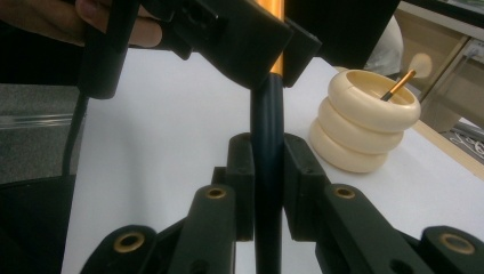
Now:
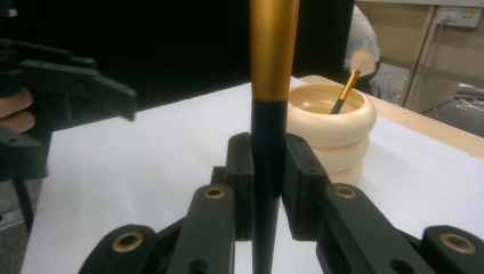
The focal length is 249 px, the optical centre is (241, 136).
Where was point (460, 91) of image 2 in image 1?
[458, 126]
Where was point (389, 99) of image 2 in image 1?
hidden
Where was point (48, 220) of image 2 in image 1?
[99, 125]
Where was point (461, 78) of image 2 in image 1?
[466, 113]
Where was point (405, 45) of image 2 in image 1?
hidden
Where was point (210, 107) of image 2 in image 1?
hidden
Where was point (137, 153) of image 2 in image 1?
[179, 89]
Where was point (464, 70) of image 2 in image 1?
[471, 106]
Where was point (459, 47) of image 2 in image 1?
[475, 83]
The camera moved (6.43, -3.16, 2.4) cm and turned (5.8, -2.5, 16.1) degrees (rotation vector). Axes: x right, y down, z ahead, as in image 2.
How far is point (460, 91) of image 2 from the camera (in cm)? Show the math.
Match in image 1: (458, 126)
Lens distortion: small
With the camera's turn undone = (458, 126) rotated by (-5.8, 2.5, -16.1) degrees = (467, 88)
Shift in x = 467 - 460 = 7 px, too small to triangulate
Estimated depth: about 177.2 cm
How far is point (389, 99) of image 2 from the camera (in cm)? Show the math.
Match in image 1: hidden, so can't triangulate
Estimated depth: about 177.3 cm
